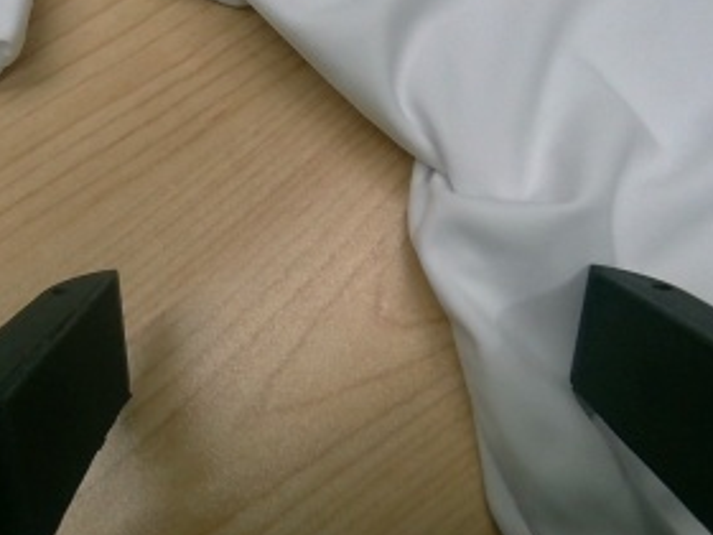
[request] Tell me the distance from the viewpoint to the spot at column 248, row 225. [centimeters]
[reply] 11.4 cm
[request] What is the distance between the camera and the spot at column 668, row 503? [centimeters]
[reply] 8.6 cm
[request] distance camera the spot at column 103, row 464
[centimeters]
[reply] 9.8 cm
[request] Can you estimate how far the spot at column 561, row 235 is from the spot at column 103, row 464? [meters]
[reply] 0.091 m
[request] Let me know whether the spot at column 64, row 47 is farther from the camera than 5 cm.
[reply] yep
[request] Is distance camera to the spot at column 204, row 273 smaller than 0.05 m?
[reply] nope
